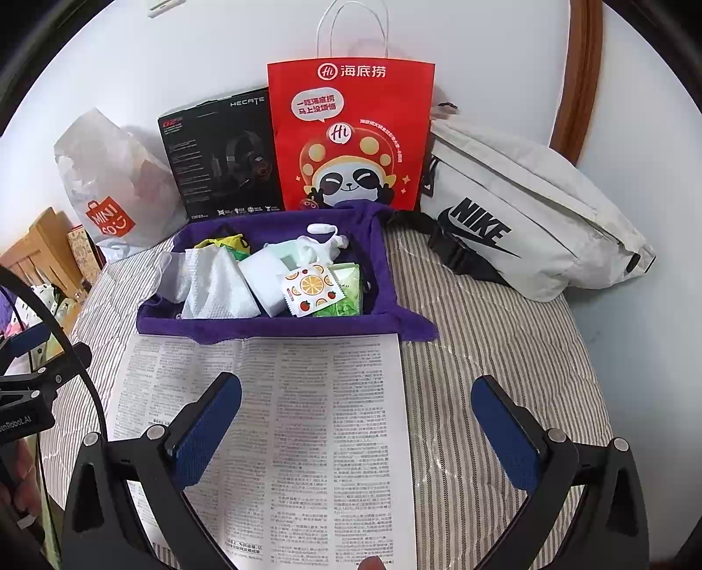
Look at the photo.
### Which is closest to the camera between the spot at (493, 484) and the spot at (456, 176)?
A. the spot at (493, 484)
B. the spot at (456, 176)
A.

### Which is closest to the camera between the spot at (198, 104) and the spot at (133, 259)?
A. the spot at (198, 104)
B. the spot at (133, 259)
A.

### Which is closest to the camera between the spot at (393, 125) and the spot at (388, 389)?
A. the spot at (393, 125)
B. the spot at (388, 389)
B.

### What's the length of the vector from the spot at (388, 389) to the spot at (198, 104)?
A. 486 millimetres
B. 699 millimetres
A.

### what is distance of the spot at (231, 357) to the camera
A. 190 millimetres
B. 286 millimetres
B.

